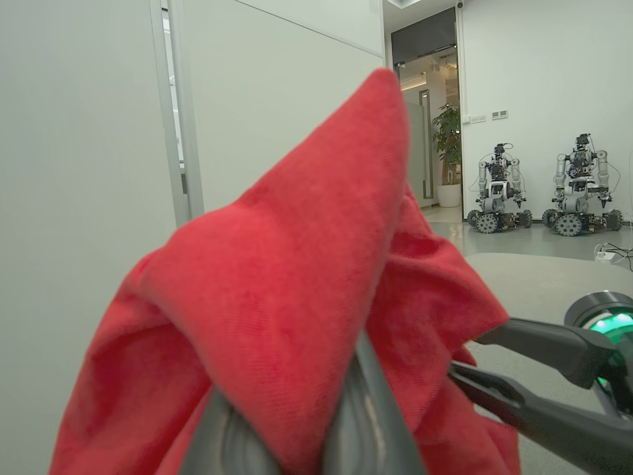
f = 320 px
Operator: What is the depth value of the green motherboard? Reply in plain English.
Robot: This photo doesn't show any green motherboard.
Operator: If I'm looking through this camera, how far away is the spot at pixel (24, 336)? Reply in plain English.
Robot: Roughly 579 mm.
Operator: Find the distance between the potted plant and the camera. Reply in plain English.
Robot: 4599 mm, roughly.
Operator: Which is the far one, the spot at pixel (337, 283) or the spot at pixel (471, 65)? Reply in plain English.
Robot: That would be the spot at pixel (471, 65).
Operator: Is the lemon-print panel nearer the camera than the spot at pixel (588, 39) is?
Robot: I don't see a lemon-print panel.
